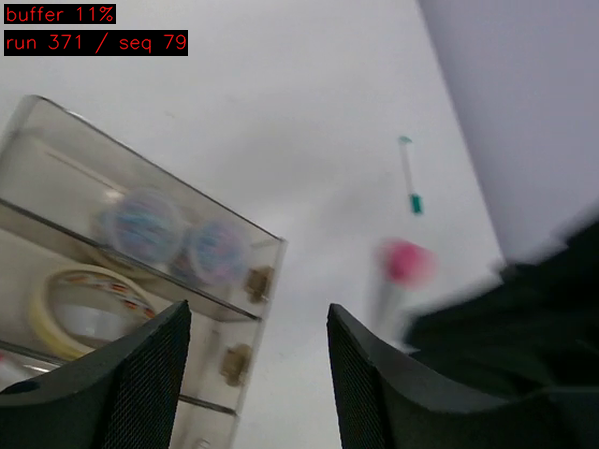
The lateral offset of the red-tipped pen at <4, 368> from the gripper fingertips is 18 centimetres left.
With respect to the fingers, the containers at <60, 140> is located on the left.
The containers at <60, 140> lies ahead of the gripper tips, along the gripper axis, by 20 centimetres.
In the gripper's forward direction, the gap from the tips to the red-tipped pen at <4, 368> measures 4 centimetres.
